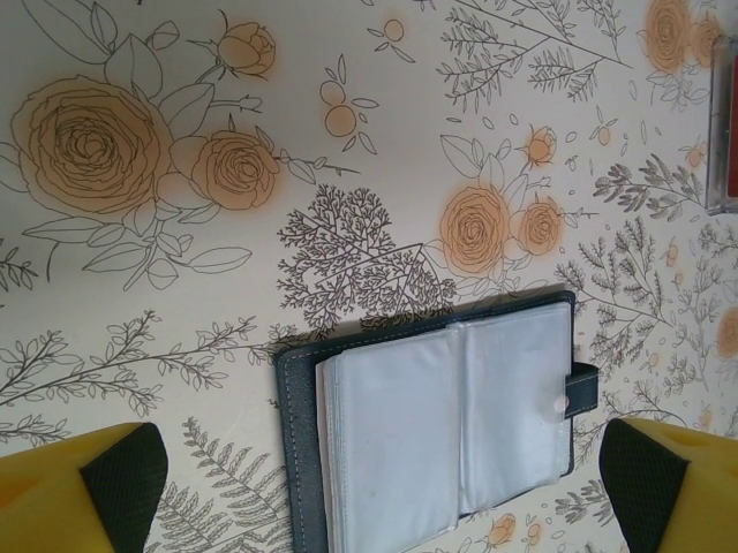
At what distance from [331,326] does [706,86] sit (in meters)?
0.28

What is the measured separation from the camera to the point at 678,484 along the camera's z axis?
0.230 feet

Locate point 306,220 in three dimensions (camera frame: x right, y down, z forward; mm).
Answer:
(-24, -21, 165)

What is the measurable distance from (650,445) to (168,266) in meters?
0.14

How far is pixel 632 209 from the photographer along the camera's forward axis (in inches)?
10.03

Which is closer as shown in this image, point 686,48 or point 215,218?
point 215,218

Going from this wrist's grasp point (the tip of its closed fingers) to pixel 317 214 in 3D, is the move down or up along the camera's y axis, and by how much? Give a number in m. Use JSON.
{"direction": "up", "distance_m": 0.057}

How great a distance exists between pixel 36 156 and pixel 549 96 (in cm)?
20.7

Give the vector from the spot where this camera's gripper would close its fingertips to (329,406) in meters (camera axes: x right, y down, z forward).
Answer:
(-0.018, 0.013, 0.073)

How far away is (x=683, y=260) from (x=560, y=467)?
0.520 ft

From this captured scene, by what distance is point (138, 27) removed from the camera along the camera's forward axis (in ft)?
0.43

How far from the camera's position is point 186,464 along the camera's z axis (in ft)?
0.51

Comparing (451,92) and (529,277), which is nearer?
(451,92)

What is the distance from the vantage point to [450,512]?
0.664ft

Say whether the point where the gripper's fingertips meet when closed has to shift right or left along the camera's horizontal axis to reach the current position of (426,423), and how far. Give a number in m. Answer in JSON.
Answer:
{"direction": "right", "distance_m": 0.021}

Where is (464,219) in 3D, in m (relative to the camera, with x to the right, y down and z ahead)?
(0.040, -0.026, 0.199)

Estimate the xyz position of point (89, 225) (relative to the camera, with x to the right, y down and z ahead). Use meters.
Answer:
(-0.085, -0.016, 0.133)

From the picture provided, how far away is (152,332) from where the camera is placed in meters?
0.14

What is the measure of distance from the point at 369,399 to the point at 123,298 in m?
0.09

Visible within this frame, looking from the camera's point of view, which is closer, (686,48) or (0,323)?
(0,323)

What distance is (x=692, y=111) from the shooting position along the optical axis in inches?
10.65

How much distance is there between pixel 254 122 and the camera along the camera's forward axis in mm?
152

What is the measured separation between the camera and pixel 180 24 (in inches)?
5.42

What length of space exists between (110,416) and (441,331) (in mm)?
125

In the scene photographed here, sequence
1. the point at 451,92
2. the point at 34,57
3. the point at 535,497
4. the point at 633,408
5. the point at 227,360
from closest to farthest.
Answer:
the point at 34,57 < the point at 227,360 < the point at 451,92 < the point at 535,497 < the point at 633,408

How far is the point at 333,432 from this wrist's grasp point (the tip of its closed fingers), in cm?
8.1

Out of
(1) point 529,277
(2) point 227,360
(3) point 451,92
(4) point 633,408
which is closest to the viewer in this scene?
(2) point 227,360
